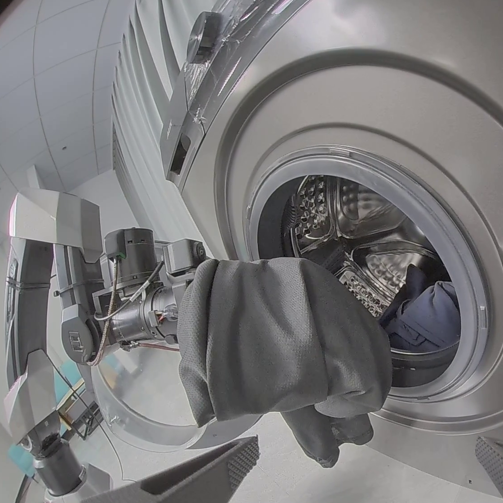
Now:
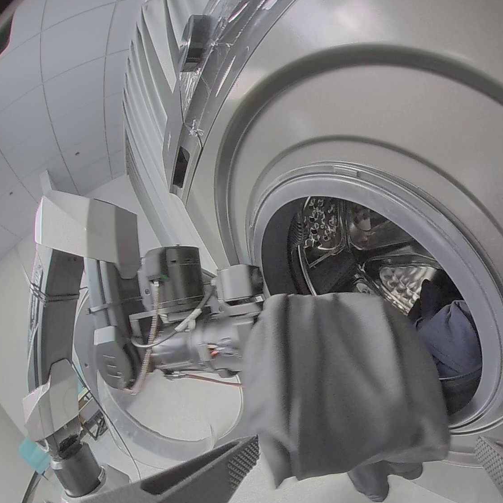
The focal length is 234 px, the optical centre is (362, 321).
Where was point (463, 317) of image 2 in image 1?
[445, 295]
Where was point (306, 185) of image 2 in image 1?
[304, 166]
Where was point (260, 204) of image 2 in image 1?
[259, 185]
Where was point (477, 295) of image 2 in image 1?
[452, 256]
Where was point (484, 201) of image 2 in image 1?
[454, 174]
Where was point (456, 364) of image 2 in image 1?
[440, 339]
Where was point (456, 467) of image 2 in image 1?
[439, 437]
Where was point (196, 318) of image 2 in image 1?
moved
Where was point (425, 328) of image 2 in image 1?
[410, 309]
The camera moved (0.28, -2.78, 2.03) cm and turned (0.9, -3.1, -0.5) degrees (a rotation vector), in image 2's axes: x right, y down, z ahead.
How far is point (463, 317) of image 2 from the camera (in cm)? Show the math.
In image 1: (445, 295)
Lens distortion: small
With the camera's turn undone = (445, 295) rotated by (-0.9, 3.1, 0.5) degrees = (460, 299)
Shift in y = 299 - 317 = -18 px
Pixels from centre = 299 - 321 = -22 px
Depth = (focal length * move down - pixels from centre * move ahead) / shift = (234 * (-2.78) - (-22) * 2.03) / (-18) = (-650.52 - (-44.66)) / (-18) = -605.86 / (-18) = 33.7 cm
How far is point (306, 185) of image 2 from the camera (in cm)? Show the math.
In image 1: (304, 166)
Lens distortion: too large to triangulate
Estimated depth ≈ 15.4 cm
